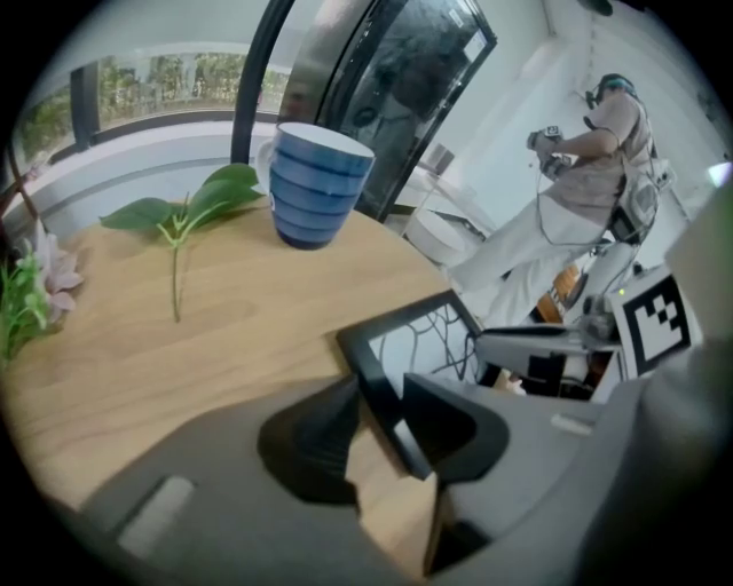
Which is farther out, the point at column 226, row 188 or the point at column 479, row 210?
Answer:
point at column 479, row 210
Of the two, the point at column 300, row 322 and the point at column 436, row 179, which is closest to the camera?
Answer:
point at column 300, row 322
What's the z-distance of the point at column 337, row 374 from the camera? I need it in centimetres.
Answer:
10.1
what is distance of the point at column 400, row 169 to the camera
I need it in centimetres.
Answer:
50.4
